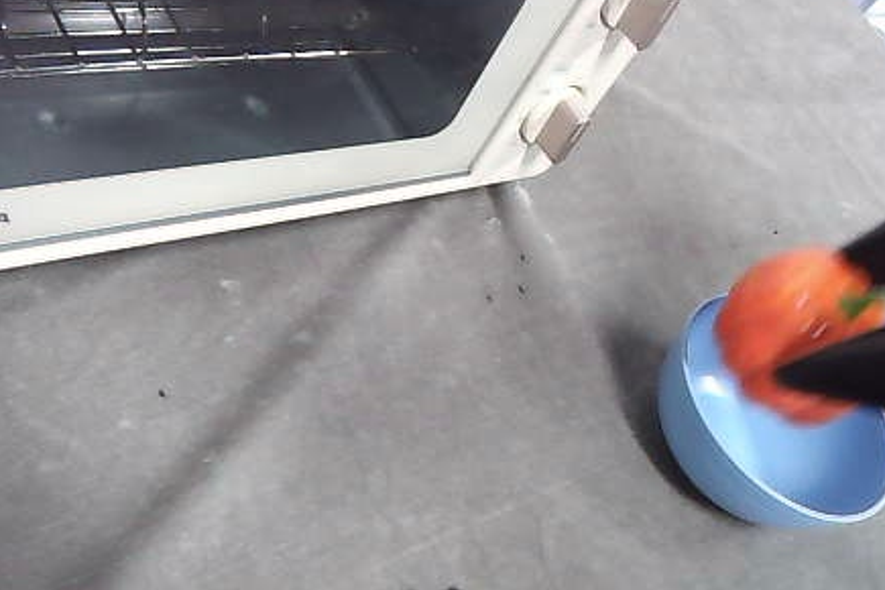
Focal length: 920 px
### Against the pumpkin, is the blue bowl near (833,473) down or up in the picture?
down

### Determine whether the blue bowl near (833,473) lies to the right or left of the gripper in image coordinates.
right

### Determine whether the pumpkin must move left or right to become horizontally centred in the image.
left

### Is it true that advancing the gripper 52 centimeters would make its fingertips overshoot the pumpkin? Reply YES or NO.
YES

